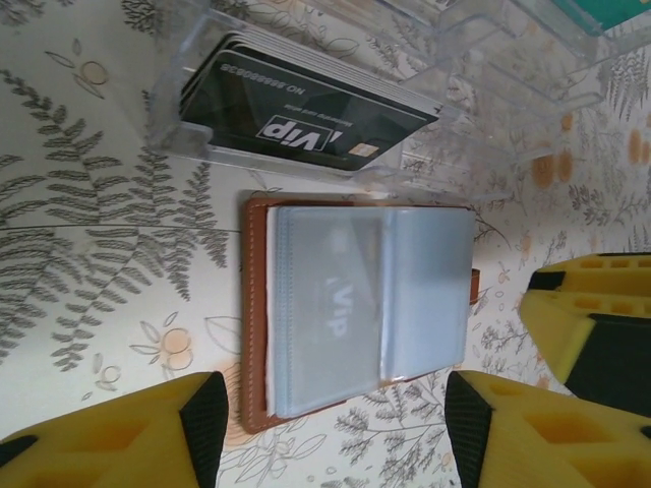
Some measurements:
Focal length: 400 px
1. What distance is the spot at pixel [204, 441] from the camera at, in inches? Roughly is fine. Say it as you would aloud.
three inches
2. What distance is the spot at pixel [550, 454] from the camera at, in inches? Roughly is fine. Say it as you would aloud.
two inches
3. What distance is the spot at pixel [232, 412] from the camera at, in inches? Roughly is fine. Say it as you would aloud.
seven inches
